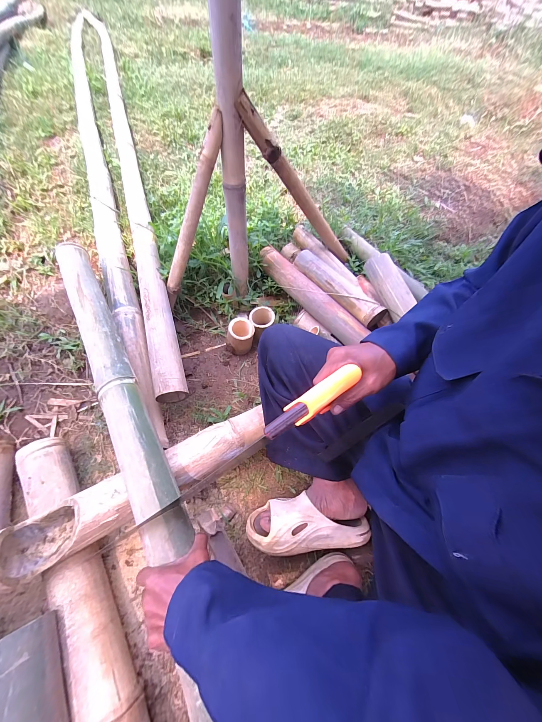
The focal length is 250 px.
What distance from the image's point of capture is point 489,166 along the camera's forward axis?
1.382m

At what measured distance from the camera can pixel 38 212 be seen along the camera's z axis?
102.4 cm

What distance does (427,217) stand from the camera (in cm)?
113.5

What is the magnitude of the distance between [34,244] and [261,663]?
1.324 m

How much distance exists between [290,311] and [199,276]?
353 millimetres

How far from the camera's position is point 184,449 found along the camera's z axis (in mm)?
529

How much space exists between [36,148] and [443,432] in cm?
205.8

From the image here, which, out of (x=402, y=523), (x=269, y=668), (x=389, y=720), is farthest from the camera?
(x=402, y=523)

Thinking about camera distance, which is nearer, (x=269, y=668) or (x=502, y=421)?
(x=502, y=421)

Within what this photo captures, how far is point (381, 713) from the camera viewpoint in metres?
0.173

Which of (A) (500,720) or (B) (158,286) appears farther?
(B) (158,286)

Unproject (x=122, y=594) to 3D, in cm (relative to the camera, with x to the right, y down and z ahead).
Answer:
(-28.9, 45.6, 49.0)

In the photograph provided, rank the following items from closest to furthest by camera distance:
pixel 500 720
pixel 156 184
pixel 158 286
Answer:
pixel 500 720
pixel 158 286
pixel 156 184

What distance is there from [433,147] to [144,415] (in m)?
1.970

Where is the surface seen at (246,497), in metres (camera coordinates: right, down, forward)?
(-0.060, 0.333, 0.611)

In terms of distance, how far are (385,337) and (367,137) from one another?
1666 millimetres

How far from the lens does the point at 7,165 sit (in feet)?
3.840

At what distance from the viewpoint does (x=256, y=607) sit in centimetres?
28.9

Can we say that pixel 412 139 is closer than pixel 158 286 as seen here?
No

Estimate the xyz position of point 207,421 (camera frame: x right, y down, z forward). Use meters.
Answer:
(-0.171, 0.163, 0.677)

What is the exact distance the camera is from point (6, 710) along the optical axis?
0.325 m

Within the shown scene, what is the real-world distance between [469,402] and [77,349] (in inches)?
36.58

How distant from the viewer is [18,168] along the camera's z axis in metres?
1.173
